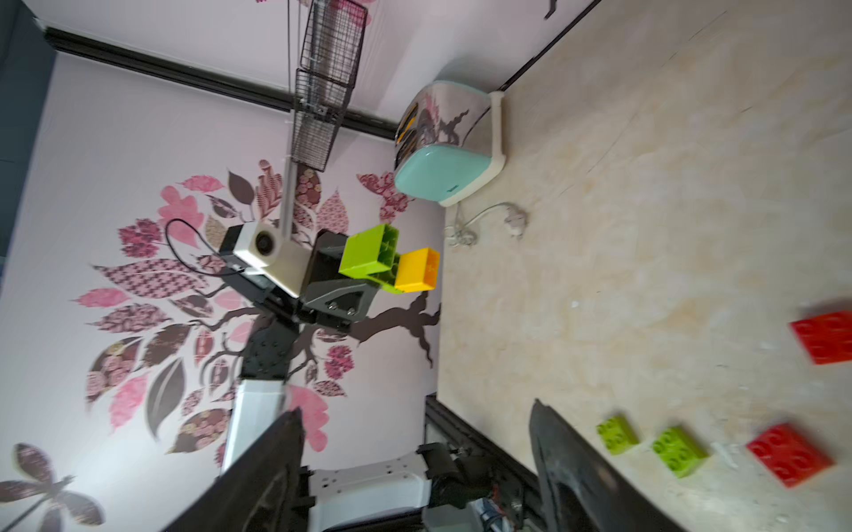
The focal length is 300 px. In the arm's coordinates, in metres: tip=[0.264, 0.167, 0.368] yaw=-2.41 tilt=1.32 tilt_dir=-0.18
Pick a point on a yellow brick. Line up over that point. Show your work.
Yellow brick: at (418, 271)
Going straight down, the gripper lands: right of the picture
Error right in the picture ~ -0.122 m
Error up in the picture ~ 0.100 m
Picture right, in the arm's axes = (cos(yaw), sin(yaw)) = (cos(-2.41), sin(-2.41)) = (-0.744, -0.668)
Picture up, in the arm's axes = (-sin(yaw), cos(yaw)) = (0.668, -0.744)
Move = error right * picture right + error up * picture up = -0.122 * (-0.744, -0.668) + 0.100 * (0.668, -0.744) = (0.158, 0.007) m
New position = tip + move = (0.264, 0.167) + (0.158, 0.007) = (0.422, 0.174) m
Distance to move = sqrt(0.158**2 + 0.007**2) = 0.158 m
Already lined up (within 0.02 m)? 0.158 >= 0.02, so no
